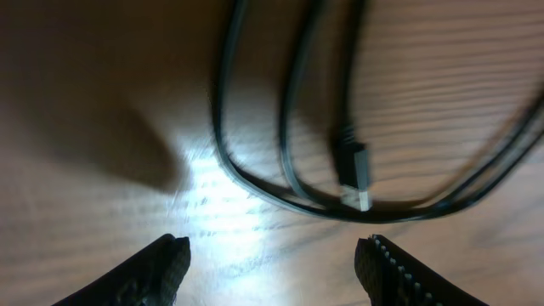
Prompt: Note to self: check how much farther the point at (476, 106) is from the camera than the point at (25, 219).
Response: 2.9 centimetres

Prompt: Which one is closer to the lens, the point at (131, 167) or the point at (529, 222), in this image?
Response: the point at (131, 167)

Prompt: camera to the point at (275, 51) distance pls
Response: 9.7 centimetres

